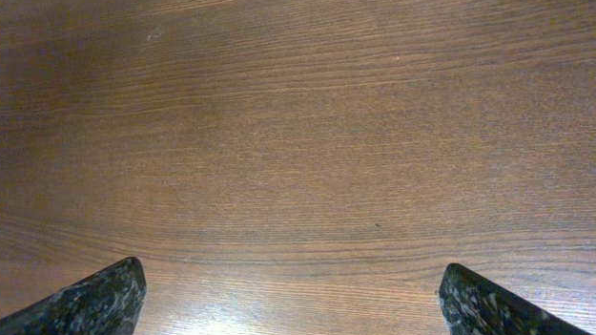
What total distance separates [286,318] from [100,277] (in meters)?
0.24

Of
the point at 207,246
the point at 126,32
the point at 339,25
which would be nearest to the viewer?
the point at 339,25

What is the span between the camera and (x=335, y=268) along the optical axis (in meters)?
0.28

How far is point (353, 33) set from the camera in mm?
282

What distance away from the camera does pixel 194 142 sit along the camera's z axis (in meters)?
0.33

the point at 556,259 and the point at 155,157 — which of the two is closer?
the point at 556,259

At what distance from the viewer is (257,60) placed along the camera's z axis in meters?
0.31

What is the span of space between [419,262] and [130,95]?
13.68 inches

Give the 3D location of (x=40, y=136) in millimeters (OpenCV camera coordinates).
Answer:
(-326, -39, 390)

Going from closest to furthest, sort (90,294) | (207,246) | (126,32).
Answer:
(90,294)
(207,246)
(126,32)

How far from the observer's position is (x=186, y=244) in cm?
32.1

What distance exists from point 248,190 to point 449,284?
23.3cm

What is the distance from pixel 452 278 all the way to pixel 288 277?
0.22m

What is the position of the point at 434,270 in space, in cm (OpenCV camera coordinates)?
(11.3, 8.5, 25.4)

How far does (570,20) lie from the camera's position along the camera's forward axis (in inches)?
9.25

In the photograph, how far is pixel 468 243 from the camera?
0.25 meters

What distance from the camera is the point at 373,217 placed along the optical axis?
10.63 inches

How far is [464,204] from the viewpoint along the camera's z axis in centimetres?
25.0

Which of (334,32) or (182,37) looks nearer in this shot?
(334,32)

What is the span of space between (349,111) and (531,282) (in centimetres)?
19.8

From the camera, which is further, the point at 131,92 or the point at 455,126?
the point at 131,92

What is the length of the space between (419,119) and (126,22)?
343 millimetres

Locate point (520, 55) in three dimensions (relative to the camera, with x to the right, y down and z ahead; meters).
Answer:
(0.177, -0.089, 0.243)
